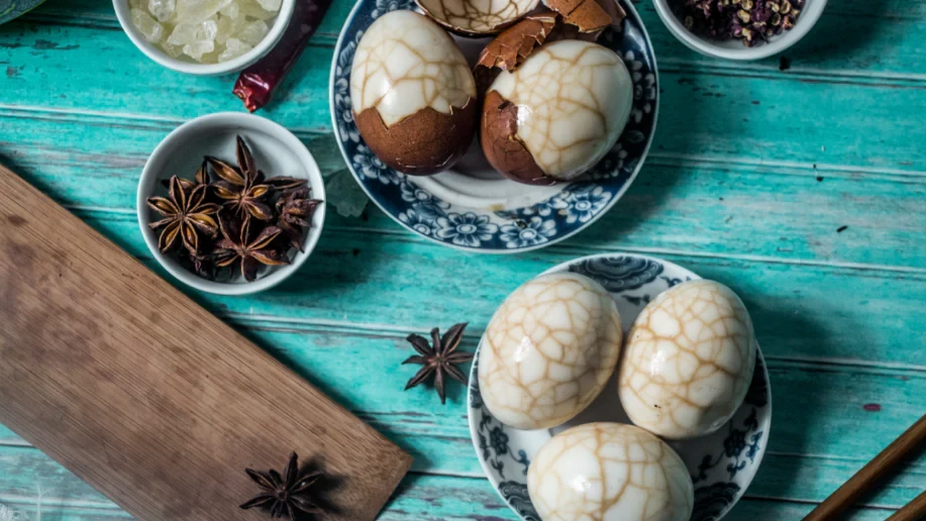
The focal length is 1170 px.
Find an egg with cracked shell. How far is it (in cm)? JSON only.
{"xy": [413, 95], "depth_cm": 38.0}
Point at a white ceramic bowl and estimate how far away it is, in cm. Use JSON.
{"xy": [223, 146], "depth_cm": 43.0}
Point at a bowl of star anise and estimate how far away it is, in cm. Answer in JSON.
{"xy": [230, 203], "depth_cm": 42.3}
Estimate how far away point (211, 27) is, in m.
0.42
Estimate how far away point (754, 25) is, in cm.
41.5
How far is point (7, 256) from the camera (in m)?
0.43
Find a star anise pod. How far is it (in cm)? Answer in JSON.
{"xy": [242, 185], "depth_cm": 42.3}
